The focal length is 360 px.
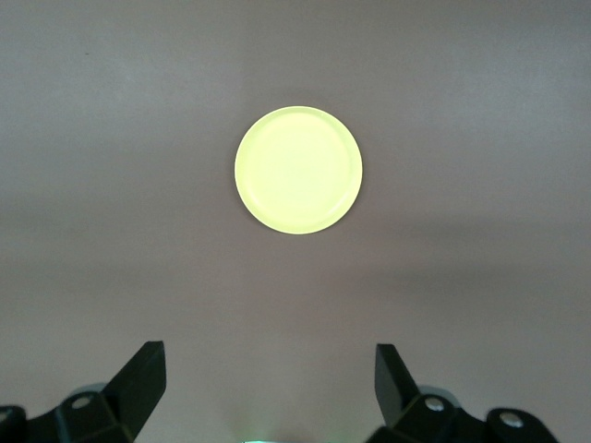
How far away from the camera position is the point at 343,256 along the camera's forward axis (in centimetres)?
56.4

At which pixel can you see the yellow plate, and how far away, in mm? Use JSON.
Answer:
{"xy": [298, 171], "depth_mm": 532}

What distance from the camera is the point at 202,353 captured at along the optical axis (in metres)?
0.603

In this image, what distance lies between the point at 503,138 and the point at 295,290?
0.390 m

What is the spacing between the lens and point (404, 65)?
504 mm

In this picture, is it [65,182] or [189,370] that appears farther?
[189,370]

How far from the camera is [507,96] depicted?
51.2cm

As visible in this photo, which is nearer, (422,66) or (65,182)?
(422,66)

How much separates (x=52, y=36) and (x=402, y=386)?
62.9cm

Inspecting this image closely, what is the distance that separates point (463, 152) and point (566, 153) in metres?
0.155

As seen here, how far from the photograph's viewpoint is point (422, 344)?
1.948 ft

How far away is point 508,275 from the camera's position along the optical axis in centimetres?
56.6

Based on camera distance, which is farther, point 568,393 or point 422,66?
point 568,393

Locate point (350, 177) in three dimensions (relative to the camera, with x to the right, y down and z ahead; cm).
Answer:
(7.8, -6.7, 52.9)

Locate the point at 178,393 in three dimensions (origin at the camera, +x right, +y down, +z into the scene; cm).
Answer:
(-20.9, 29.9, 62.1)

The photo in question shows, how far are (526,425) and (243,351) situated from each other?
0.556m

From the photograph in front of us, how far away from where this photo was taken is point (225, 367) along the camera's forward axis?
0.609 m

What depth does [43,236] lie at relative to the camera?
563 millimetres
